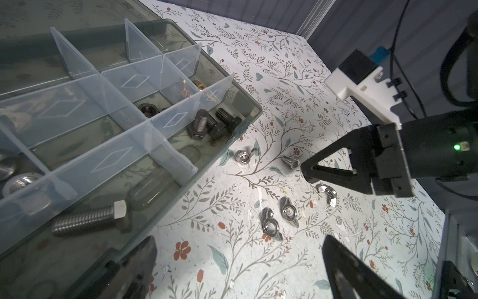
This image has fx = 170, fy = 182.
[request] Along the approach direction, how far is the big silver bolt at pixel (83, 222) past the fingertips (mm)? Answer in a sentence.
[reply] To be level with the big silver bolt at pixel (83, 222), the gripper must still advance 32 millimeters.
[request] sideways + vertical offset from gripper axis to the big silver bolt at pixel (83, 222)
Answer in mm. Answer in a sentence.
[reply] It's 123 millimeters to the left and 21 millimeters down in the gripper's frame.
